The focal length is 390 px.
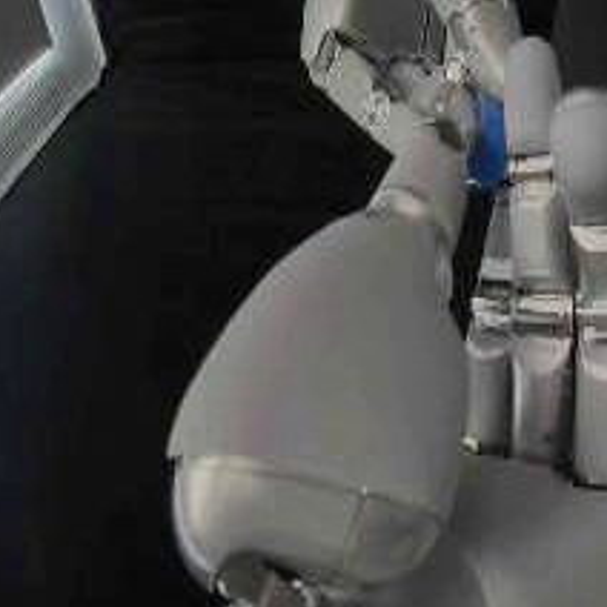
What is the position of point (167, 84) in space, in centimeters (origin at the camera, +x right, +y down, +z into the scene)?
(-52.3, -59.2, 130.9)

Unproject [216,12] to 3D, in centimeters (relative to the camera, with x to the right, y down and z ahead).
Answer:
(-35.9, -78.4, 123.4)

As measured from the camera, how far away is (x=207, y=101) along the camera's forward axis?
122.9 centimetres

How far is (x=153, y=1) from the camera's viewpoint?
48.02 inches

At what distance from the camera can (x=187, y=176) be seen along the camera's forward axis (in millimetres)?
1062

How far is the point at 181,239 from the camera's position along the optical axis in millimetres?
957

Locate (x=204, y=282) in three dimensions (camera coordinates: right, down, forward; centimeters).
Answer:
(-22.4, -3.4, 89.1)

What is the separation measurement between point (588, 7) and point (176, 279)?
0.896 meters

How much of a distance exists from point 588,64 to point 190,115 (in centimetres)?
114.3

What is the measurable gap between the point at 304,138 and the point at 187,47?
632 mm

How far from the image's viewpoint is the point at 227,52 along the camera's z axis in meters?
1.331

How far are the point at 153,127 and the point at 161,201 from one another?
30.2 centimetres

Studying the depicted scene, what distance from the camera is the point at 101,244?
0.981 m

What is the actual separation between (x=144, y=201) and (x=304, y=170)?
1.458 feet

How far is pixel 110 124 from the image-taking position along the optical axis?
1.232m

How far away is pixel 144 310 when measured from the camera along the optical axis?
874 millimetres

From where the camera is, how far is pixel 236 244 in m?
0.931

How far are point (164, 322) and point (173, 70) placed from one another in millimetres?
882
